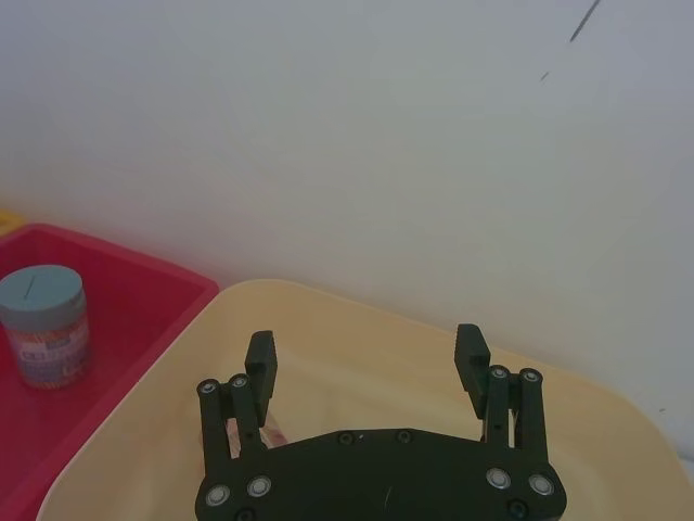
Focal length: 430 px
<question>What's the depth of the surface at (348,261) in this frame (centimeters)? Tell me briefly.</question>
<answer>35.9 cm, roughly.</answer>
<question>The surface at (415,87) and the surface at (230,329): distance (centimeters)? Tell me briefly.</question>
<answer>About 22.9 cm apart.</answer>
<question>how far the surface at (176,71) from the surface at (348,261)
Measure in centimeters. Answer in a sentence.</question>
<answer>I'd say 19.6 cm.</answer>
<question>How far away from the viewer does the surface at (176,71) sit (centimeters)? Answer in a sentence.</question>
<answer>I'd estimate 31.3 cm.</answer>
<question>Estimate the distance from the camera to the surface at (325,288). Measure in centimeters. Tell me briefly.</question>
<answer>Somewhere near 37.9 cm.</answer>
<question>Say the depth of the surface at (463,142). Measure in centimeters. Tell me briefly.</question>
<answer>29.1 cm.</answer>
<question>what depth is the surface at (415,87) at
Measure in centimeters. Answer in a sentence.</question>
<answer>The depth is 27.6 cm.</answer>
